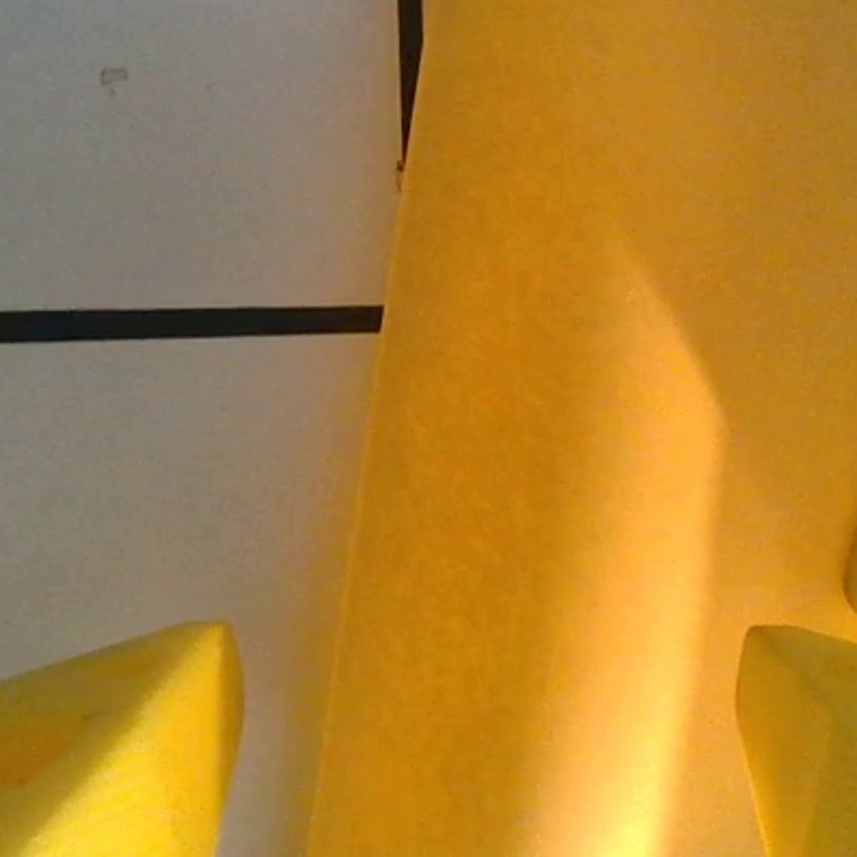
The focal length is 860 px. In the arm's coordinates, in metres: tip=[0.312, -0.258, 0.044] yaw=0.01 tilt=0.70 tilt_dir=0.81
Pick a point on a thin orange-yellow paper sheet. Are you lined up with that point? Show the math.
Thin orange-yellow paper sheet: pixel (687, 327)
Going straight down, the gripper lands at: (361, 593)
Gap right in the picture ≈ 0.057 m
Gap up in the picture ≈ 0.040 m
Picture right, in the arm's axes = (cos(yaw), sin(yaw)) = (cos(0.01), sin(0.01)) = (1.000, 0.010)
Picture up, in the arm's axes = (-sin(yaw), cos(yaw)) = (-0.010, 1.000)
Move = gap right × picture right + gap up × picture up = 0.057 × (1.000, 0.010) + 0.040 × (-0.010, 1.000) = (0.057, 0.041) m
Goal = tip + move = (0.312, -0.258) + (0.057, 0.041) = (0.369, -0.217) m
Distance to move = √(0.057² + 0.041²) = 0.070 m
Lined up (within 0.02 m)? 0.070 ≥ 0.02, so no
